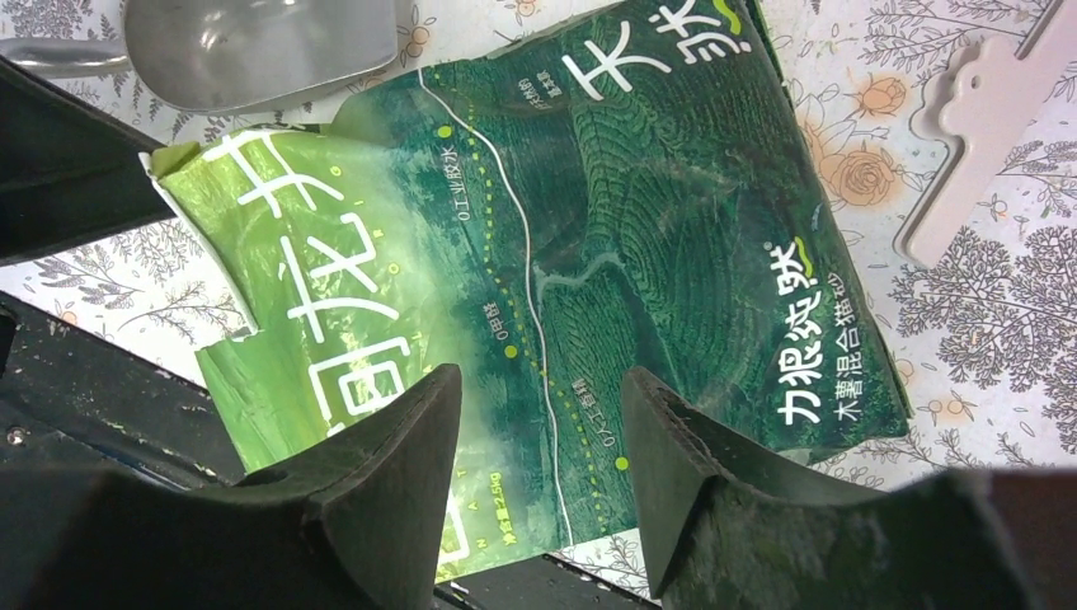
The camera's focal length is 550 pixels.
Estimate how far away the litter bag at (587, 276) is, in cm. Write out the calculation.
Real span ~ 25.1 cm
Endpoints: (213, 397), (826, 200)
Apparent span = sqrt((826 - 213)**2 + (397 - 200)**2) = 644 px
Distance from the camera = focal length * real span / apparent span = 550 * 25.1 / 644 = 21.4 cm
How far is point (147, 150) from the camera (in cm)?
20.2
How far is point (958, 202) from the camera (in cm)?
25.4
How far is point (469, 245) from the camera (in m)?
0.201
